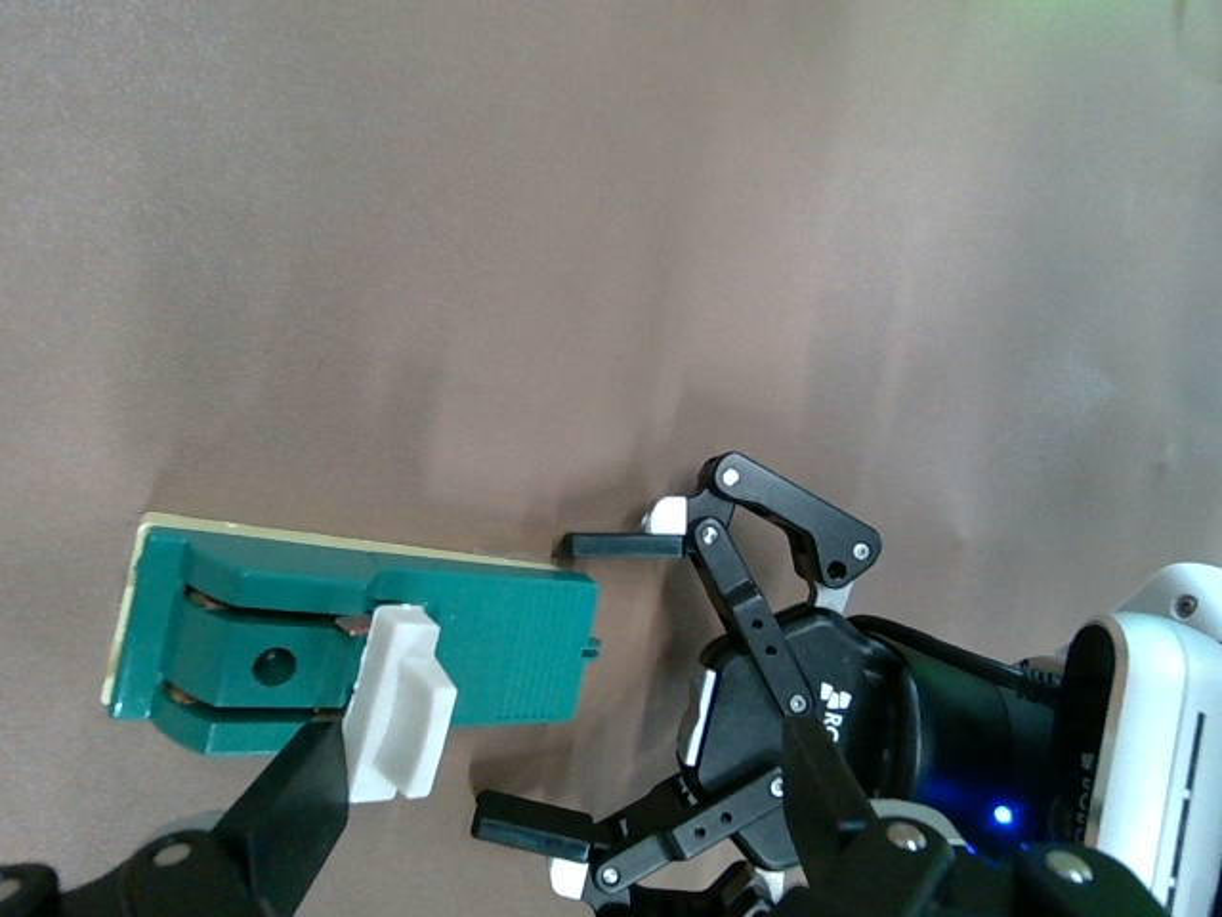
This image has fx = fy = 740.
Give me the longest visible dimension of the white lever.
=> Somewhere around 3.9 cm.
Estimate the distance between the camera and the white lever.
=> Maybe 15.2 cm.
